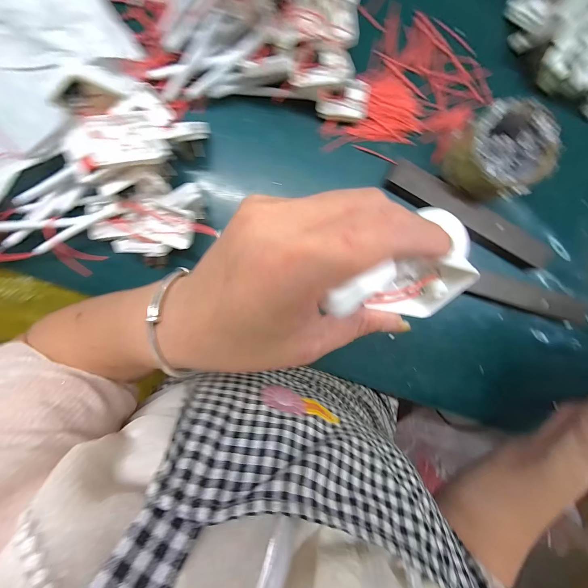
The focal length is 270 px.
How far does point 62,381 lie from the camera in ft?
0.59

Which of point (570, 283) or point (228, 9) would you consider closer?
point (228, 9)

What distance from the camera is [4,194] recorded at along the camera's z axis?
271mm

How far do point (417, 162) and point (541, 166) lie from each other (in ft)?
0.38

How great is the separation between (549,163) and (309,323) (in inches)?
12.41

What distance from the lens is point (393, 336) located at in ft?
1.06

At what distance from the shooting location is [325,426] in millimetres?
220

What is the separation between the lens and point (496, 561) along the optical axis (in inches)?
11.71

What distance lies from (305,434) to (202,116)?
1.093ft

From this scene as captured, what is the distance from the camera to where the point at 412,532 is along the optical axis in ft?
0.57

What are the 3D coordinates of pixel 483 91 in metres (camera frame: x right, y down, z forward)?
(0.218, -0.233, 0.309)

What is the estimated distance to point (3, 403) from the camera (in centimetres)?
15.5

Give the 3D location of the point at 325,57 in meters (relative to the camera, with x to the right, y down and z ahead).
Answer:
(0.032, -0.237, 0.269)

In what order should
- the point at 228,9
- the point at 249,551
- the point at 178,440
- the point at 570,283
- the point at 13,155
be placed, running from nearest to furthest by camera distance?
1. the point at 249,551
2. the point at 178,440
3. the point at 228,9
4. the point at 13,155
5. the point at 570,283

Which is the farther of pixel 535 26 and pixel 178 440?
pixel 535 26

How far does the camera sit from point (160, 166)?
0.26m

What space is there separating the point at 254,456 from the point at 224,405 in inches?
1.63

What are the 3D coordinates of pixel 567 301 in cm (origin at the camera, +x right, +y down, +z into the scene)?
(34.0, 0.9, 33.3)

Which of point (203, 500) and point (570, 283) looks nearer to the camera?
point (203, 500)

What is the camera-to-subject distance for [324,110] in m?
0.29

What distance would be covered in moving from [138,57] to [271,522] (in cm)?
43.0

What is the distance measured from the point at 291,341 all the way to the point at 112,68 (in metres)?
0.36

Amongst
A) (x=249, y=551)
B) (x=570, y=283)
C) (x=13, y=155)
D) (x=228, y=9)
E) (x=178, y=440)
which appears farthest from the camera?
(x=570, y=283)
